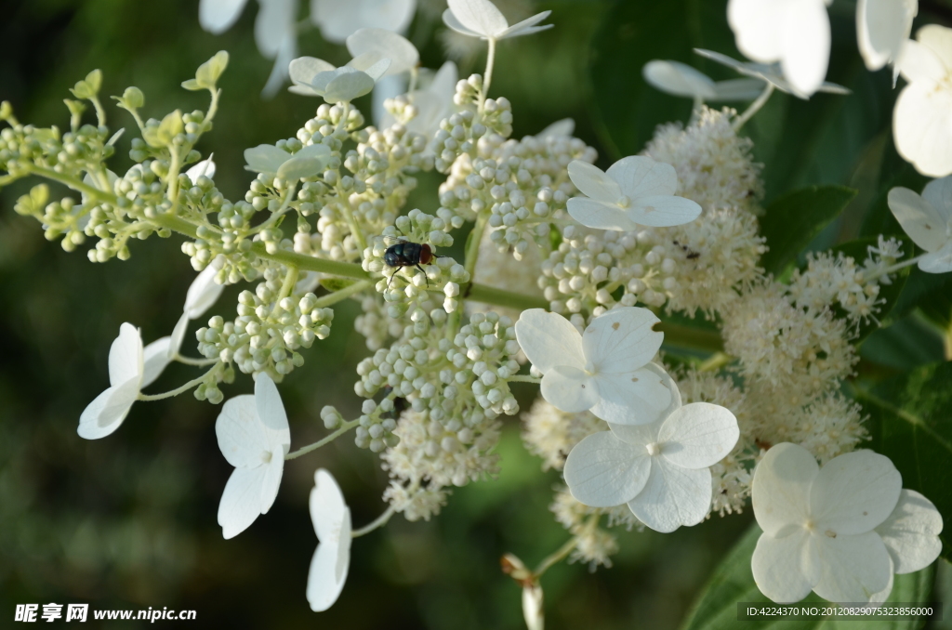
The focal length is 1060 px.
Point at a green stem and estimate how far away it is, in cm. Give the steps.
Position in the image: (179, 389)
Edges: (136, 399), (220, 364)
Span in pixels = √((220 − 136)² + (399 − 364)²) = 91 px
Physical span ≈ 1.6 cm
Distance from the camera = focal length × physical span ÷ span in pixels = 1060 × 1.6 ÷ 91 = 18.6 cm
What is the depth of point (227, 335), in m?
0.19
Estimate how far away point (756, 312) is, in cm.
20.0
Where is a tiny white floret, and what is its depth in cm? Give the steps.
Position in the image: (628, 195)
Edges: (572, 183), (700, 206)
Span in pixels = √((700 − 572)² + (206 − 183)²) = 130 px
Physical span ≈ 2.3 cm
Distance from the camera = focal length × physical span ÷ span in pixels = 1060 × 2.3 ÷ 130 = 18.8 cm
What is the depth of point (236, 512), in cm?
19.2
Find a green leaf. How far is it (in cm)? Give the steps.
Position in the image: (799, 222)
Edges: (760, 259), (842, 186)
Span in pixels = √((842 − 760)² + (259 − 186)²) = 110 px
Physical span ≈ 2.2 cm
Distance from the camera = focal length × physical span ÷ span in pixels = 1060 × 2.2 ÷ 110 = 21.2 cm
